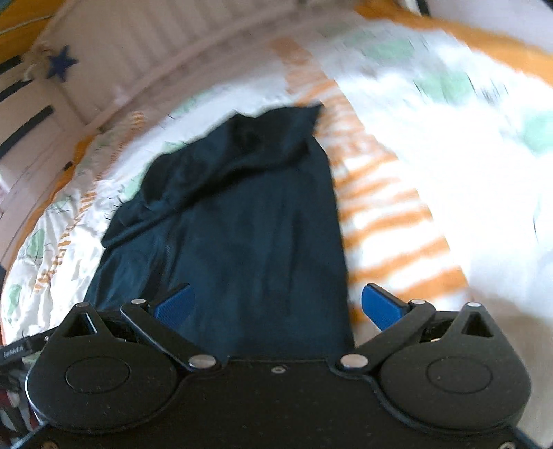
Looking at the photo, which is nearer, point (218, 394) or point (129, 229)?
point (218, 394)

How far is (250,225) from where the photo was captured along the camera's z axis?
0.267m

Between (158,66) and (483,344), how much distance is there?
4.727ft

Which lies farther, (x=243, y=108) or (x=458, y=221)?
(x=243, y=108)

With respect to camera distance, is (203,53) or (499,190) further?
(203,53)

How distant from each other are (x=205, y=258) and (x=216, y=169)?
4.98 inches

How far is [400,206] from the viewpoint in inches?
8.09

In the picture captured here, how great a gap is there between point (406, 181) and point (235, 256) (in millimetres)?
179

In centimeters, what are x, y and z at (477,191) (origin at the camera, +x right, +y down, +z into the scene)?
(16.9, -3.0, 17.0)

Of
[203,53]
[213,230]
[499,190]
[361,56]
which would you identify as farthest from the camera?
[203,53]

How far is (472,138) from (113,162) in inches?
43.88

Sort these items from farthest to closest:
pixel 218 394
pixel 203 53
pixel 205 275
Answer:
pixel 203 53 > pixel 205 275 > pixel 218 394

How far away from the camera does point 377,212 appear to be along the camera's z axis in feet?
0.697

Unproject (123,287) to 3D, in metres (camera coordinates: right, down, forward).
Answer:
(-0.219, 0.085, 0.309)

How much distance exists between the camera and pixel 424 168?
0.217 m

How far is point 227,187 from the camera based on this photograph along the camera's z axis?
13.26 inches

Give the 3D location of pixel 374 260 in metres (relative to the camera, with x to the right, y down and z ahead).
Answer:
(0.072, 0.025, 0.186)

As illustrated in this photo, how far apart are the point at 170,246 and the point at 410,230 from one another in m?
0.276

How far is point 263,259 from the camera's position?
0.226 m

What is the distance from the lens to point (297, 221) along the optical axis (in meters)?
0.238

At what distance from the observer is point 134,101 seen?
1138 millimetres

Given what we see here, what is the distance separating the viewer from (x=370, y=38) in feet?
1.878

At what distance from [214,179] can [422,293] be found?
0.274 metres
